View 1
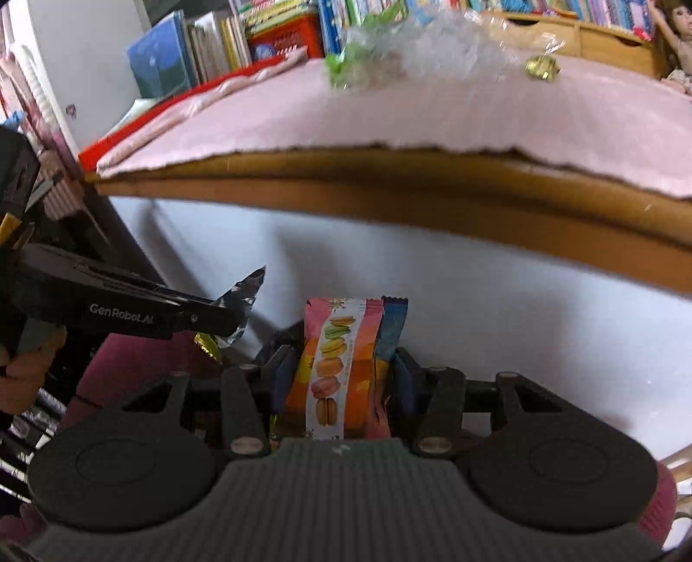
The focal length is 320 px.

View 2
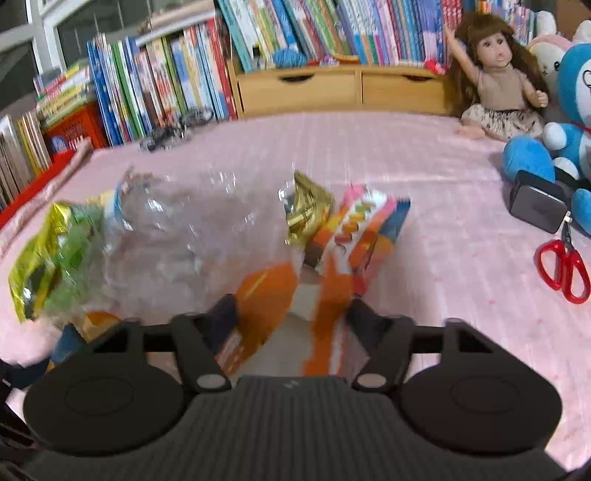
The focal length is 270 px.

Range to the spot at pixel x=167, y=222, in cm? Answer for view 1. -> 53.0cm
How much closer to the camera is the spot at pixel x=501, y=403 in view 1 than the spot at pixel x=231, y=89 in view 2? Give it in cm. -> 43.3cm
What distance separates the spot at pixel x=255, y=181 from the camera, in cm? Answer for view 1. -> 27.9cm
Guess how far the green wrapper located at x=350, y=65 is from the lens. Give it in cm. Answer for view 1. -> 27.0cm
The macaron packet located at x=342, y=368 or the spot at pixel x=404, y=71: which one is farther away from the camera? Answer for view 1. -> The spot at pixel x=404, y=71
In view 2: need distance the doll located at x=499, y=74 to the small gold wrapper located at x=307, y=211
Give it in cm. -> 43.2cm
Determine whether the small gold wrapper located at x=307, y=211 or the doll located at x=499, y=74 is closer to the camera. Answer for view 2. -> The small gold wrapper
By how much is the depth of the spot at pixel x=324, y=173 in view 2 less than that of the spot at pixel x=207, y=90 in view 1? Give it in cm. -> 23.3cm
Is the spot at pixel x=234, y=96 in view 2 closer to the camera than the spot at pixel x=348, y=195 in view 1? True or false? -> False
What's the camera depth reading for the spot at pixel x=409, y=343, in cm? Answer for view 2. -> 7.2cm
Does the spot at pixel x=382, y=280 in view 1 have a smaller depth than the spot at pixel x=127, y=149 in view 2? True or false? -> True
